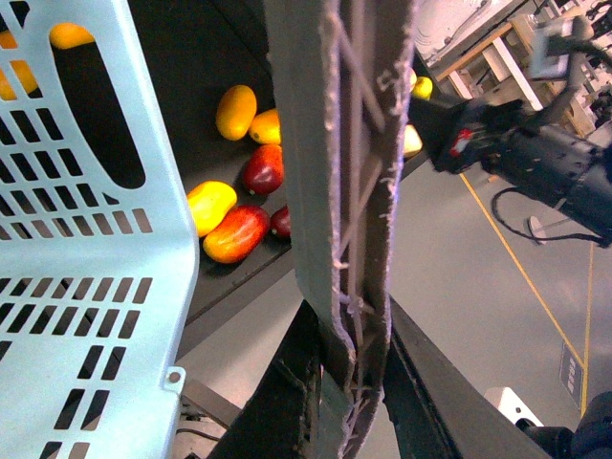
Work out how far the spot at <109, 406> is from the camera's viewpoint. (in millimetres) 215 millimetres.
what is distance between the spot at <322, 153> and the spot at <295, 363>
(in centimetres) 3.8 centimetres.
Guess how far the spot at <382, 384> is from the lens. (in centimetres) 8.3 centimetres.
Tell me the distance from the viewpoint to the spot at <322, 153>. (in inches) 2.4 inches.
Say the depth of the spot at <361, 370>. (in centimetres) 8.0 centimetres.
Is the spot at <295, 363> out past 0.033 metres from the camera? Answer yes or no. Yes.
